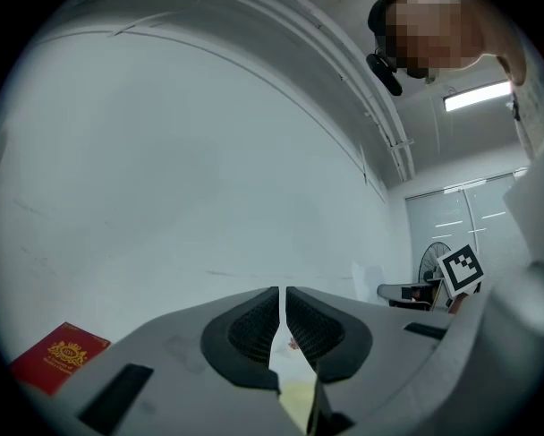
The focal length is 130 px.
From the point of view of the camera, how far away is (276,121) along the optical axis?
625 mm

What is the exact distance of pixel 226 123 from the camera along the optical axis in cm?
46.6

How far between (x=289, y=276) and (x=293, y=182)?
40.7 cm

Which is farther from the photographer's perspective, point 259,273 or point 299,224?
point 299,224

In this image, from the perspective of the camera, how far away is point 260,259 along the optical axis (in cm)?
44.5

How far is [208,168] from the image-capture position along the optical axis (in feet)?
1.324

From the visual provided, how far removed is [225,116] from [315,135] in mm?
619

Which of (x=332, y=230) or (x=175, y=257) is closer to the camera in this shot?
(x=175, y=257)

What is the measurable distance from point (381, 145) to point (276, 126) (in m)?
2.835

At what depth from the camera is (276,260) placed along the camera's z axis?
478 millimetres

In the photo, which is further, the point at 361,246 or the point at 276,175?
the point at 361,246

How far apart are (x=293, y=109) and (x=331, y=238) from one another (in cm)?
84.6

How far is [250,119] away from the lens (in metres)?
0.536

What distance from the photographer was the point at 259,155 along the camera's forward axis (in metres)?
0.527

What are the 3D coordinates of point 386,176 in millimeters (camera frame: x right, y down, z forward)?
(2258, -833, 2106)

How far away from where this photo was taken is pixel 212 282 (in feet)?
1.138

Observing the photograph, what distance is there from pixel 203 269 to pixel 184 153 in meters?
0.359

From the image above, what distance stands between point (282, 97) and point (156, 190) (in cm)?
90.1

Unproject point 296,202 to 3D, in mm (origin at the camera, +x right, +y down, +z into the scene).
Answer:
(109, -68, 590)

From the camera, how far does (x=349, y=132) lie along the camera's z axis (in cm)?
140.4

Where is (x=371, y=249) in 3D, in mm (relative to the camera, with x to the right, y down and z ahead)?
(906, 284, 1035)

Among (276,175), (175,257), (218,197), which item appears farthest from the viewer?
(276,175)

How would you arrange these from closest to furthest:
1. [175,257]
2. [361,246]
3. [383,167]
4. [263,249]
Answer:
[175,257]
[263,249]
[361,246]
[383,167]
